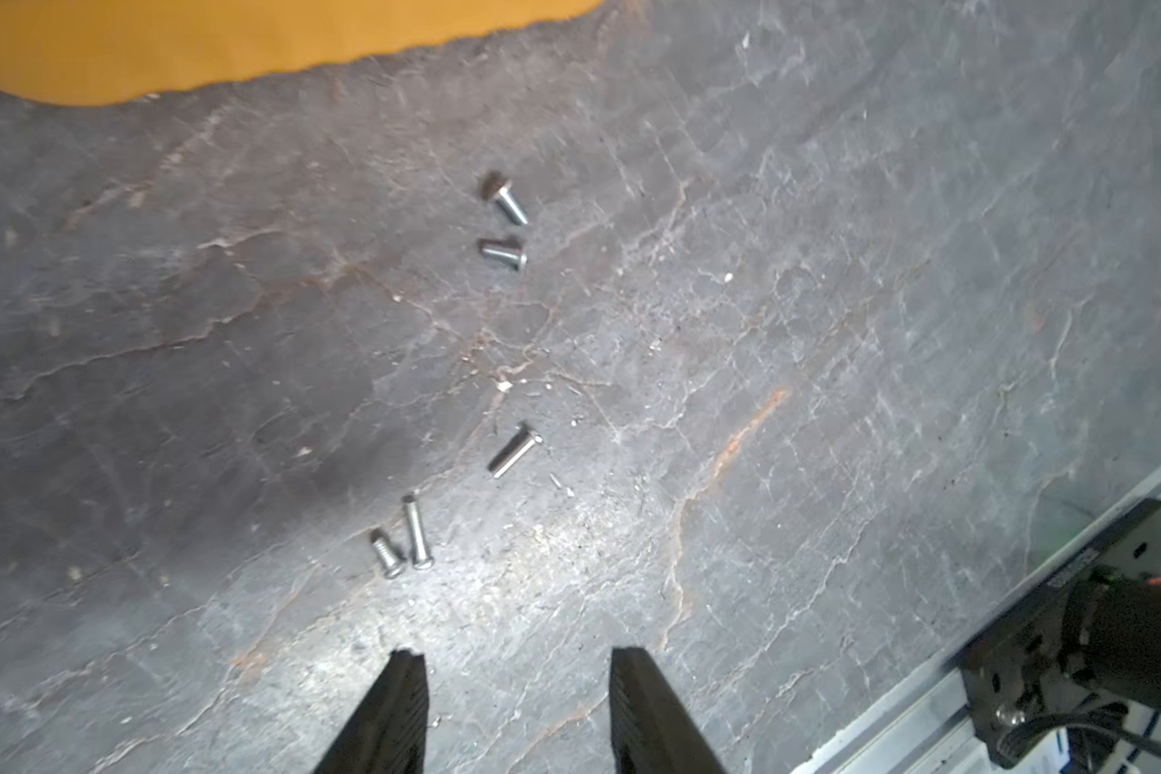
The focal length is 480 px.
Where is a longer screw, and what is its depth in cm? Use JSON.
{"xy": [411, 502], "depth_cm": 16.9}
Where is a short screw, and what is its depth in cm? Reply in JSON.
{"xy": [497, 193], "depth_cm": 17.3}
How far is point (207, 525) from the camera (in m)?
0.153
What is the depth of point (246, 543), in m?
0.156
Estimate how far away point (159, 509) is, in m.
0.148
